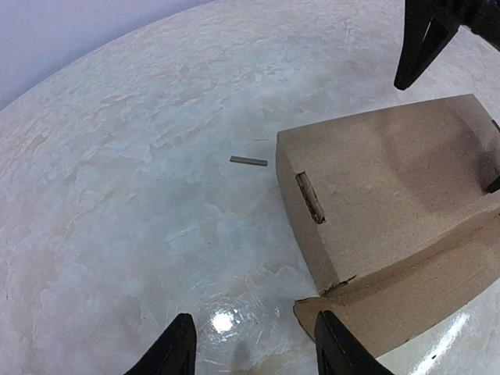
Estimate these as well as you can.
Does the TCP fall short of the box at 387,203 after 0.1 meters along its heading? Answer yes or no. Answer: No
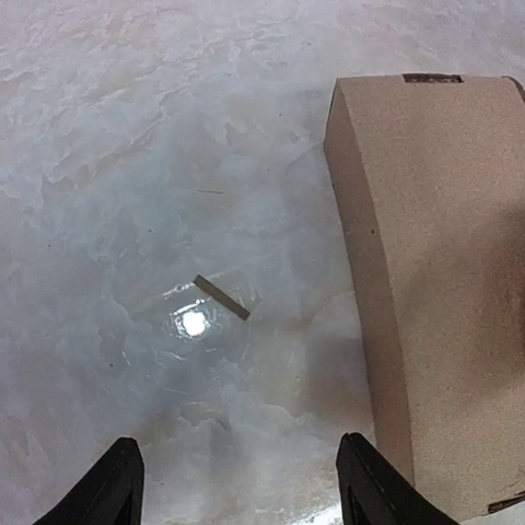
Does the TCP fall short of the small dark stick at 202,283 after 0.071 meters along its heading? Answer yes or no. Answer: Yes
